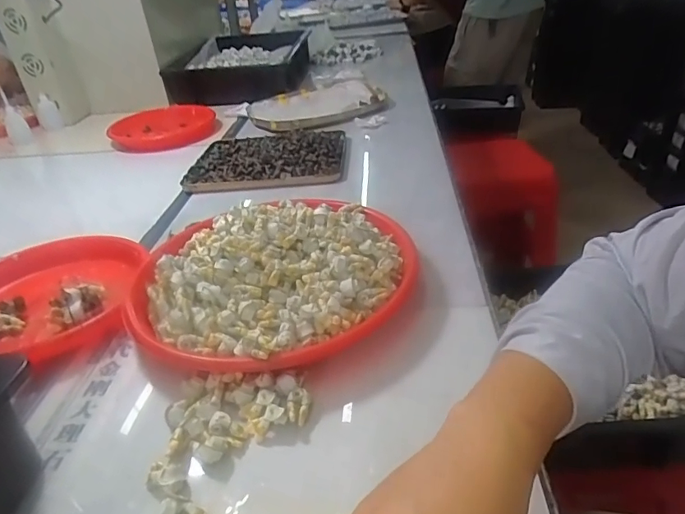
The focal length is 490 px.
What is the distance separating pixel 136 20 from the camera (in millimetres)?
1152

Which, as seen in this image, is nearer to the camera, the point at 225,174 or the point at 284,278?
the point at 284,278

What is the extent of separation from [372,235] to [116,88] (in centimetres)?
113.9

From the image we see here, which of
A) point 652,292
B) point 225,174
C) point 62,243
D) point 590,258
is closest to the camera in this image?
point 652,292

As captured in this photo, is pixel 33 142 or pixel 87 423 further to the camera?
pixel 33 142

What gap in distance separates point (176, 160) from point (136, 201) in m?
0.49

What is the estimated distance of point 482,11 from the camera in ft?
6.46

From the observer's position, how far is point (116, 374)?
442 millimetres

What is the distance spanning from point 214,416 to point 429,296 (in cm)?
22.6

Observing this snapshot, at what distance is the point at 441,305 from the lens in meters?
0.47

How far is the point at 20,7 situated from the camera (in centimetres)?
105.2

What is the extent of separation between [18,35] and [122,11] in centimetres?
22.9

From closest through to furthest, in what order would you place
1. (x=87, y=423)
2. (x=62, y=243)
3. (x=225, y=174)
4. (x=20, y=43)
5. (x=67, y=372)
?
(x=87, y=423), (x=67, y=372), (x=62, y=243), (x=225, y=174), (x=20, y=43)

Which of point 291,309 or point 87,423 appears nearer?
point 87,423

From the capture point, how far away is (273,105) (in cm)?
114.6

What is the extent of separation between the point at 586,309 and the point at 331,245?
252 mm

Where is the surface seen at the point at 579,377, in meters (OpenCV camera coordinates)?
(0.136, 0.069, 0.280)

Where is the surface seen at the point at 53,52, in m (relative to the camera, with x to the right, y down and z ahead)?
(-0.660, -0.467, 1.118)

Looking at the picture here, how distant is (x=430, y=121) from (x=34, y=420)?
79.1 centimetres

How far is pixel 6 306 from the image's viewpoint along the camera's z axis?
20.19 inches

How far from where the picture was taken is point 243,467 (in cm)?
34.8

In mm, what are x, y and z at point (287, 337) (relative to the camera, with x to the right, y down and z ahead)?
(-45, 66, 404)

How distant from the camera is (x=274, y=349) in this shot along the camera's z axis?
39.2cm
